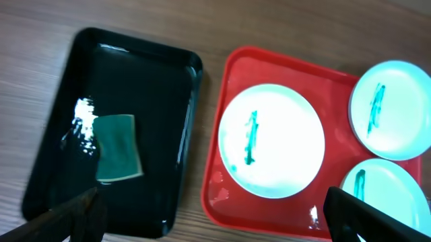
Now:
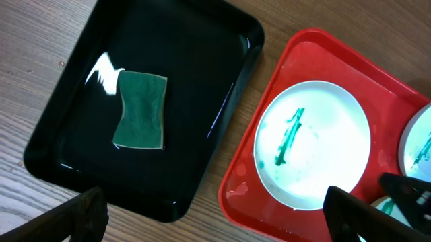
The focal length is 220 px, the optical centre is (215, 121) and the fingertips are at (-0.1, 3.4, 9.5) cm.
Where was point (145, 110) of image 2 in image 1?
[119, 145]
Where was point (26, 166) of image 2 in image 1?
[24, 215]
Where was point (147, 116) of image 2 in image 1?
[122, 149]
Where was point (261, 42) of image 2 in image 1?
[200, 67]
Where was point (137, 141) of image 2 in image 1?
[117, 172]
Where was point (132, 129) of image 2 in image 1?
[111, 163]
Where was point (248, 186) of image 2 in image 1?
[228, 190]
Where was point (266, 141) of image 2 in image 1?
[231, 146]
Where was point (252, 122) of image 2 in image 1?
[214, 133]
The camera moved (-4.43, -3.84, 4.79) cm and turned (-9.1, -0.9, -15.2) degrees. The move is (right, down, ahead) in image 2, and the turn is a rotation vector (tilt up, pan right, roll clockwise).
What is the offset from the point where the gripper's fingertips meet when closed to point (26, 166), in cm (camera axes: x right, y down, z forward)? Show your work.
Match in image 1: (24, 215)
Lens distortion: small
With the camera's turn undone = (24, 215) rotated by (9.1, 0.9, 15.2) degrees = (24, 126)
Shift in y = 126 - 166 = -40 px
Pixels from centre = 126 - 121 = 5 px
Depth = (focal length * move down - pixels from centre * move ahead) / shift = (220 * (-3.84) - 5 * 4.79) / (-40) = (-844.8 - 23.95) / (-40) = -868.75 / (-40) = 21.7 cm
Right of the camera ≈ -19.0 cm
Down from the camera ≈ 4.5 cm
Offset = (right, down, depth) - fingertips = (-19.0, 4.5, 21.7) - (-0.1, 3.4, 9.5) = (-18.9, 1.1, 12.2) cm
Between the fingers? no
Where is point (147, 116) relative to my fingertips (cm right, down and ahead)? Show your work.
Match in image 1: (122, 149)
Lens distortion: small
With the camera's turn undone = (122, 149) rotated by (9.1, 0.9, 15.2) degrees = (126, 90)
Shift in y = 90 - 116 = -26 px
Pixels from centre = 90 - 121 = -31 px
Depth = (focal length * move down - pixels from centre * move ahead) / shift = (220 * (-3.84) - (-31) * 4.79) / (-26) = (-844.8 - (-148.49)) / (-26) = -696.31 / (-26) = 26.8 cm
Right of the camera = (x - centre x) * depth / focal length = (147 - 215) * 26.8 / 220 = -8.3 cm
Down from the camera = (y - centre y) * depth / focal length = (116 - 121) * 26.8 / 220 = -0.6 cm
Offset = (right, down, depth) - fingertips = (-8.3, -0.6, 26.8) - (-0.1, 3.4, 9.5) = (-8.2, -4.0, 17.3) cm
Between the fingers? no
